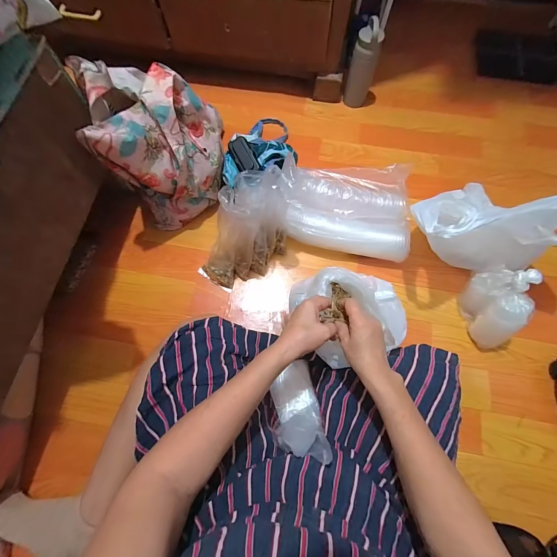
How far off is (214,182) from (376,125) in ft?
1.697

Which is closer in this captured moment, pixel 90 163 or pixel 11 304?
pixel 11 304

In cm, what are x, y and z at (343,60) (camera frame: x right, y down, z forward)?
(19.4, -64.8, 81.7)

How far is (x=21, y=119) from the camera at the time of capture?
0.365 metres

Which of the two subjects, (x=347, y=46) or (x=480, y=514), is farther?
(x=347, y=46)

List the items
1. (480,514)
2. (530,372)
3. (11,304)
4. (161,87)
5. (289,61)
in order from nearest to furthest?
1. (480,514)
2. (11,304)
3. (161,87)
4. (530,372)
5. (289,61)

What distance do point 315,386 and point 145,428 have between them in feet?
0.965

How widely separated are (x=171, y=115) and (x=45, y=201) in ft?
0.810

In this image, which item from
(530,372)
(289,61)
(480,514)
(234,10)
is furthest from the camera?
(289,61)

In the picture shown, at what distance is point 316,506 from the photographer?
0.334 meters

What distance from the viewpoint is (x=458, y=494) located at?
300 mm

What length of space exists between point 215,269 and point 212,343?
19.3cm

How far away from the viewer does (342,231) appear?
1.967ft

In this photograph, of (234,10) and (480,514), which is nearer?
(480,514)

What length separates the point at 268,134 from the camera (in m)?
0.769

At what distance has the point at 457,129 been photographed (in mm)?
804

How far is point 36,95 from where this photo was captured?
0.382 metres

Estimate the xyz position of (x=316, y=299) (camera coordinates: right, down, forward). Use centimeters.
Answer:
(5.9, 3.2, 43.0)

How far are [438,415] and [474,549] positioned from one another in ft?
0.510

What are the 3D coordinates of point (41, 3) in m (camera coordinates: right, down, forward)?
(-0.346, -0.402, 0.401)

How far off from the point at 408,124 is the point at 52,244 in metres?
0.920

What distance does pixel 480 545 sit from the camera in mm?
277

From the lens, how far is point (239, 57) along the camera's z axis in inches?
30.30
